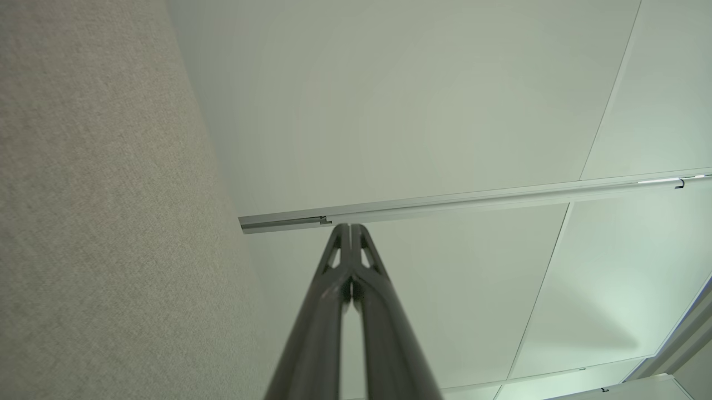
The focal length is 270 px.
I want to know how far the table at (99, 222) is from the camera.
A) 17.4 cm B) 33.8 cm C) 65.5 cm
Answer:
A
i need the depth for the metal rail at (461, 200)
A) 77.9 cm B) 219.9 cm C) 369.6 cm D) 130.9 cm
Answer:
A
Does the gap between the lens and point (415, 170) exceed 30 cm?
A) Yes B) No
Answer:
A
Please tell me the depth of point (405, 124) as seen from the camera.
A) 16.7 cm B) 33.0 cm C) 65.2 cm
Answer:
C
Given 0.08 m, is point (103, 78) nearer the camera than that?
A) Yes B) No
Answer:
B
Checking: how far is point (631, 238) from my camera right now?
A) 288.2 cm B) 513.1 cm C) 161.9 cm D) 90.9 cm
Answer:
D
